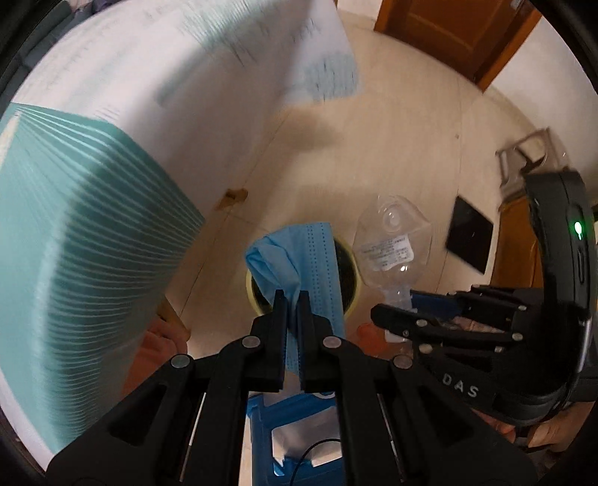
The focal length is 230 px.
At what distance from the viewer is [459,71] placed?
111.5cm

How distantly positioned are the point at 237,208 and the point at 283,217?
0.563ft

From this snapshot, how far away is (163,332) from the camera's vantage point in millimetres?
435

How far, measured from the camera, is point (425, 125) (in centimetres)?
95.1

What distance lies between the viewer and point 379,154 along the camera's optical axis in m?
0.89

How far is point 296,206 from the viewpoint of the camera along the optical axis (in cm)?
82.3

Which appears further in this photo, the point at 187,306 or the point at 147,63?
the point at 187,306

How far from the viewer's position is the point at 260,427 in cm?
47.7

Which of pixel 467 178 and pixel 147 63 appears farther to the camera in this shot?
pixel 467 178

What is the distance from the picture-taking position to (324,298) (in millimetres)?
114

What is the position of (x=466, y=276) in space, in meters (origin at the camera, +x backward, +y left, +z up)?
(-0.769, -0.733, -0.175)

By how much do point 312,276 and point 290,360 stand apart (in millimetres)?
50

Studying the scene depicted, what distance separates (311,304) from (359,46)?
1.68 meters

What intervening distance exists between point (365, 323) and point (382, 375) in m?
0.71

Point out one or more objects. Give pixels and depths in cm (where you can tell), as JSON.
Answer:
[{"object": "blue face mask", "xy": [299, 257]}, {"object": "round yellow-rimmed trash bin", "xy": [353, 295], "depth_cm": 48.7}, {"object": "bottle", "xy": [392, 246]}, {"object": "blue plastic stool", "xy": [299, 422]}]

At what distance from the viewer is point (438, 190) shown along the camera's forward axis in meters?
0.86

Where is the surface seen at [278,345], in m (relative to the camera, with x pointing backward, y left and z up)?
(-0.084, 0.006, -0.044)
